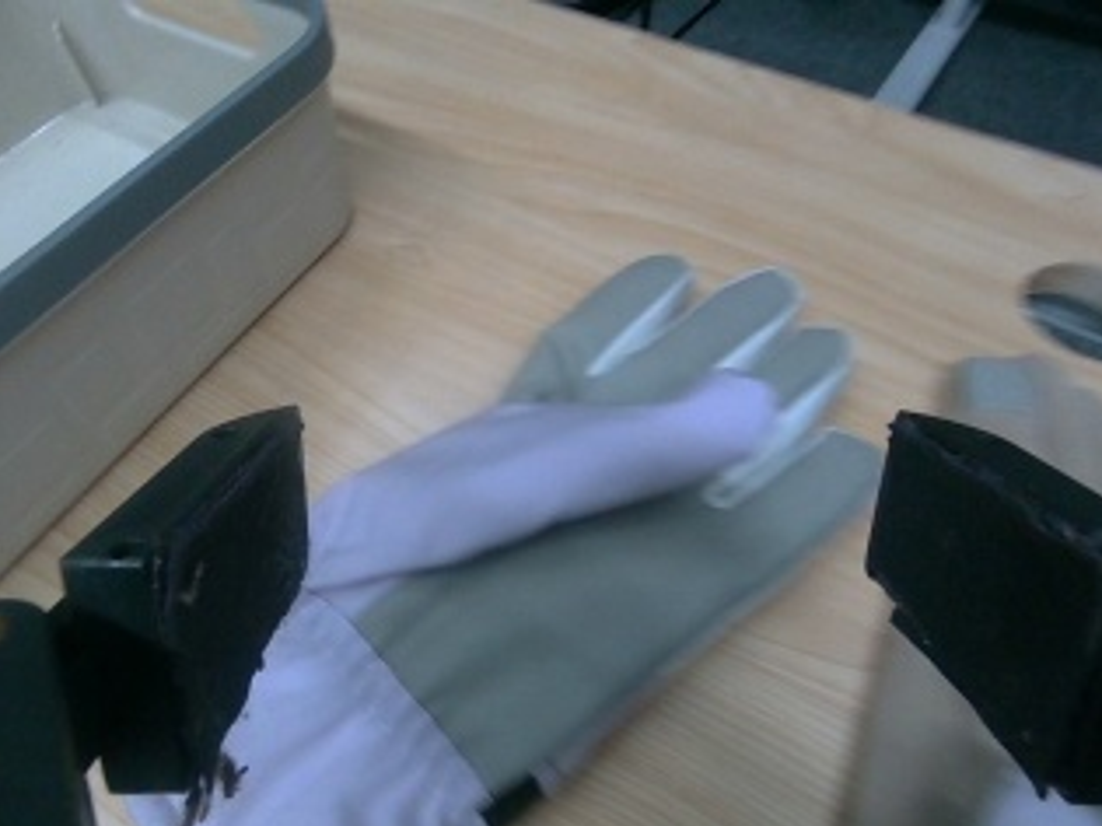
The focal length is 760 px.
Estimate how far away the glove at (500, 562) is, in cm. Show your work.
Physical size ≈ 9.0 cm
Edge pixels: (404, 454), (629, 708)
Apparent size = √((629 - 404)² + (708 - 454)²) = 339 px
Depth = focal length × physical size / apparent size = 760 × 9.0 / 339 = 20.2 cm
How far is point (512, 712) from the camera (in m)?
0.184
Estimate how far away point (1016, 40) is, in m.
1.370
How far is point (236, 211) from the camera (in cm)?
25.0
